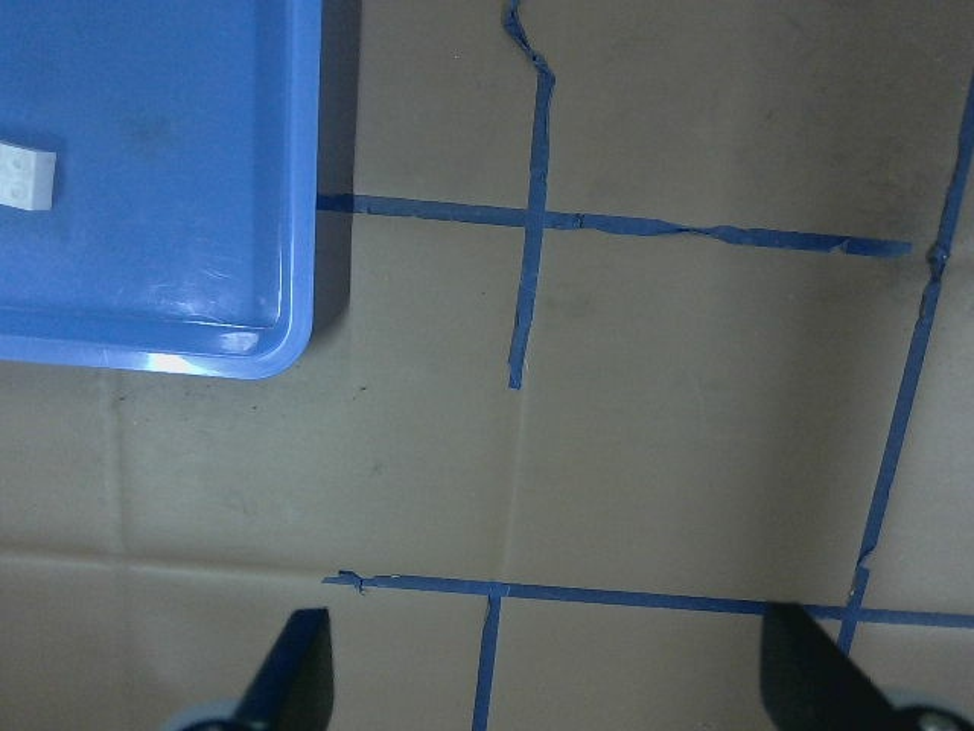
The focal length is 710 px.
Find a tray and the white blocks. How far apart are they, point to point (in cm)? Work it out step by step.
Tray: at (152, 343), depth ~ 40.1 cm
White blocks: at (29, 174), depth ~ 38.3 cm
Gap across the image ~ 10.9 cm
Depth gap = 40.1 - 38.3 = 1.8 cm
Distance = sqrt(gap across the image**2 + depth gap**2) = sqrt(10.9**2 + 1.8**2) = 11.0 cm
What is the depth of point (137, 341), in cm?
40.1
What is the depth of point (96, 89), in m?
0.39
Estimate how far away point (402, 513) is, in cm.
45.3
